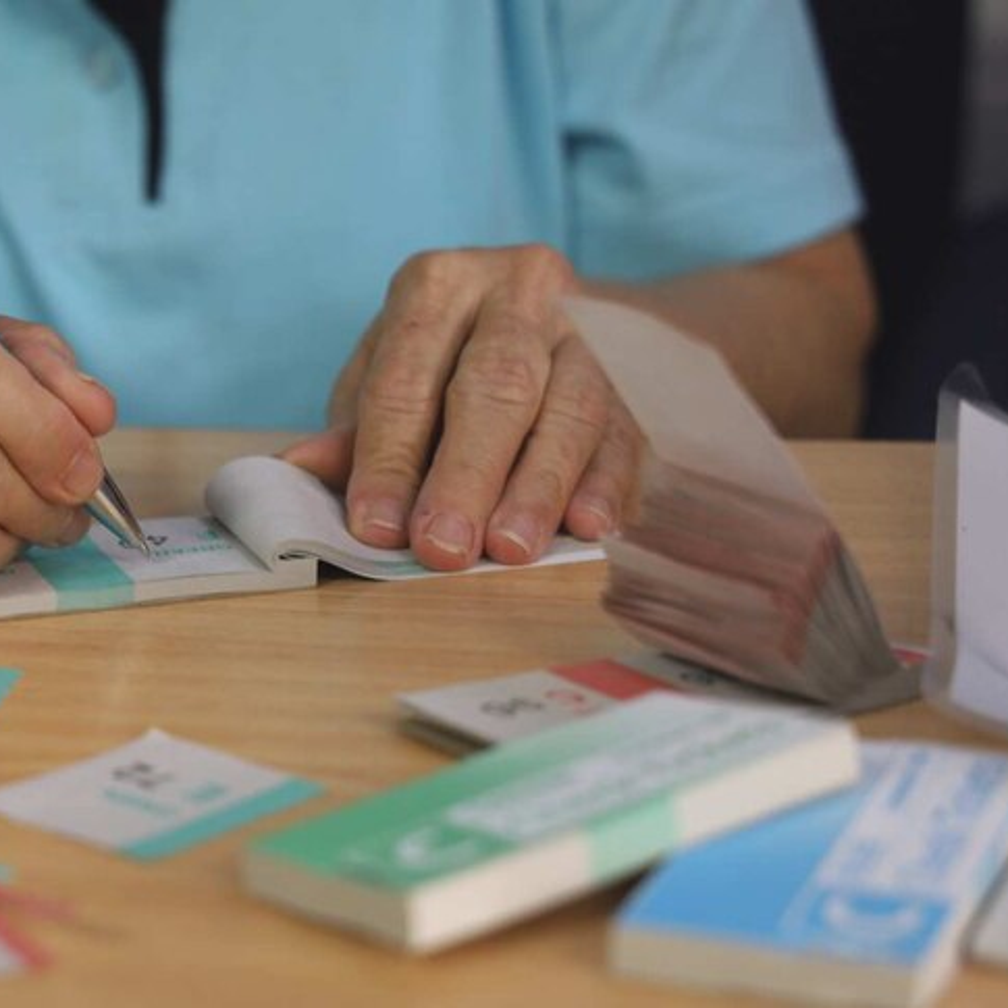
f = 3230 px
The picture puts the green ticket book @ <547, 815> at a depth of 21.3 in.
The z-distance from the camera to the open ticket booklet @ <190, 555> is 28.7 in.
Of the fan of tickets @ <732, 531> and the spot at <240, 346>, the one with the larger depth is the spot at <240, 346>.
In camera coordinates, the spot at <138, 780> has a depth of 23.8 in.
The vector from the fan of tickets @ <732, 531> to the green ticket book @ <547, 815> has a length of 4.5 in.
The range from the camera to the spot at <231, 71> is 39.5 in.
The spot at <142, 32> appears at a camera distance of 39.1 in.
